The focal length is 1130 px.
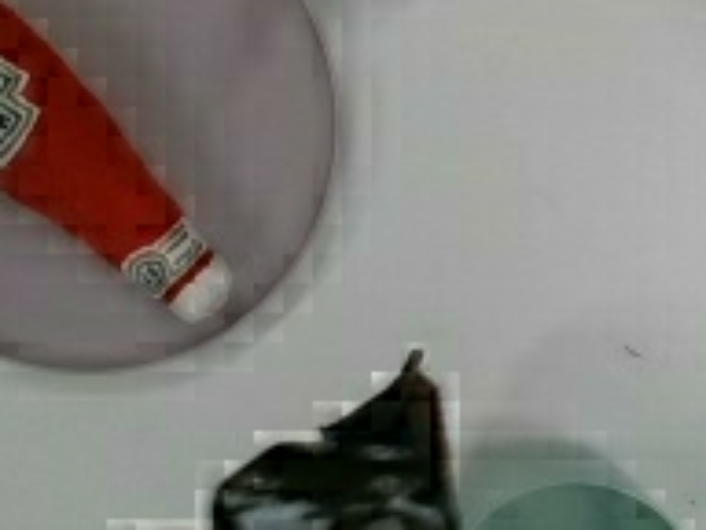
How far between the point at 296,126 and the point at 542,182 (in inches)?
5.15

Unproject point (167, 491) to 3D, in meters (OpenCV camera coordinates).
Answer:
(-0.095, 0.117, 0.599)

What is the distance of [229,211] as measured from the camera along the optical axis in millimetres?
586

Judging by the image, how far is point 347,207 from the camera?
59.3 cm

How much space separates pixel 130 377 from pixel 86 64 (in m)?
0.16

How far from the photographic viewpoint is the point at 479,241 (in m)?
0.59

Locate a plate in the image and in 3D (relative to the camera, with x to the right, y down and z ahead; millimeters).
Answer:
(259,115), at (-48, -76, 584)

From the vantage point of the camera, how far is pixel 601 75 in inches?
23.14

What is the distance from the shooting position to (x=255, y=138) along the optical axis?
23.03 inches

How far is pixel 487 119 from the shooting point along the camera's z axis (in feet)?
1.93

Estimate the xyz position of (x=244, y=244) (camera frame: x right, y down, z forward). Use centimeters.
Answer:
(-5.5, -1.0, 58.7)

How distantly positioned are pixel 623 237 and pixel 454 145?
0.10 m

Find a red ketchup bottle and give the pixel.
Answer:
(27, 145)

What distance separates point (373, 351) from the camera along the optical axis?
1.952ft

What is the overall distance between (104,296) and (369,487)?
0.48 meters

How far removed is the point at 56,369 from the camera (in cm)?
59.2
